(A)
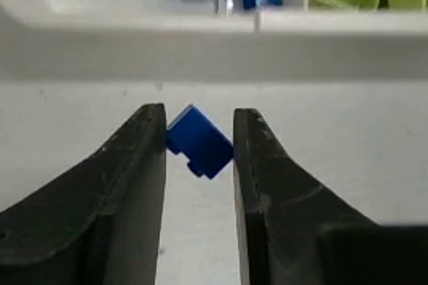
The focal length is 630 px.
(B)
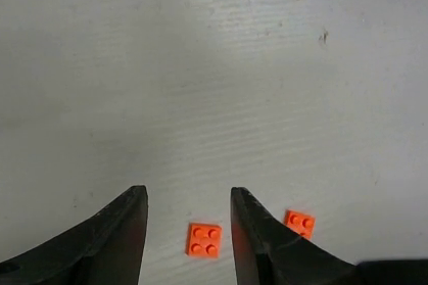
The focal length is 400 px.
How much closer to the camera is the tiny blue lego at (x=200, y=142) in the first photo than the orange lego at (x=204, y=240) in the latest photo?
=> 5.2 cm
